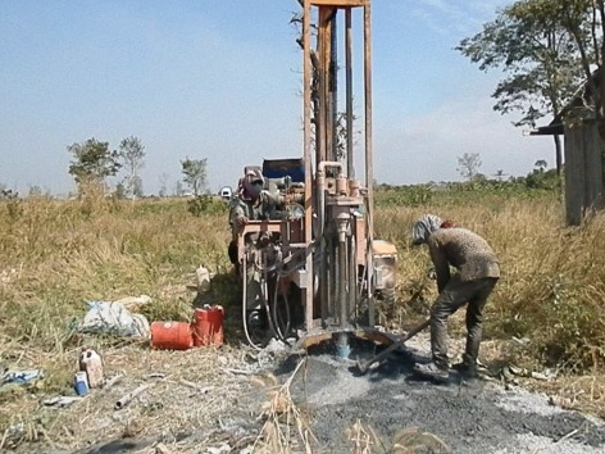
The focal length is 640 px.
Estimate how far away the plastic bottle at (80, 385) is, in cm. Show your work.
Edges: (78, 371), (83, 396)
True size ~ 20.8 cm
Size in pixels = sqrt((83 - 78)**2 + (396 - 371)**2) = 25 px
Distance = focal length * true size / size in pixels = 640 * 20.8 / 25 = 532.5 cm
